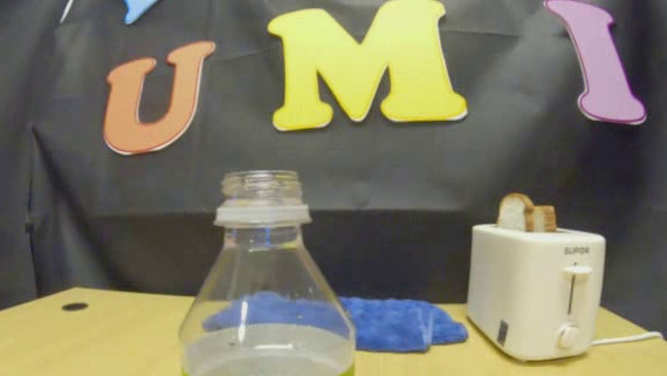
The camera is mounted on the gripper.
Compare the point at [284, 257] with the point at [393, 118]: which one is closer to the camera?
Answer: The point at [284, 257]
Estimate depth: the point at [265, 148]. Measure in centimeters.
Answer: 72.2 cm
Quick one: the point at [508, 27] nearer the lens than the point at [283, 219]? Write 1 for yes and 0 for no.
Answer: 0
Where along the depth axis is the point at [349, 300], counting from the camera? Measure in centimeters.
Answer: 59.7 cm
